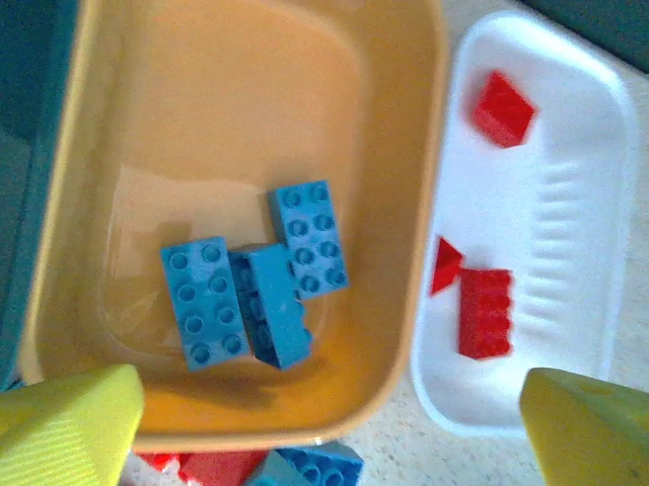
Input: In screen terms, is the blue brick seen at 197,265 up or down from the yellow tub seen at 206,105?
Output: down
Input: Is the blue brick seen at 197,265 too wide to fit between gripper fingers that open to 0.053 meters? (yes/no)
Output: no
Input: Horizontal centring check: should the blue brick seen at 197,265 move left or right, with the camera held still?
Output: right
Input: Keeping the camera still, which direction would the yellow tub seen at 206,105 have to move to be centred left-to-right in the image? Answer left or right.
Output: right
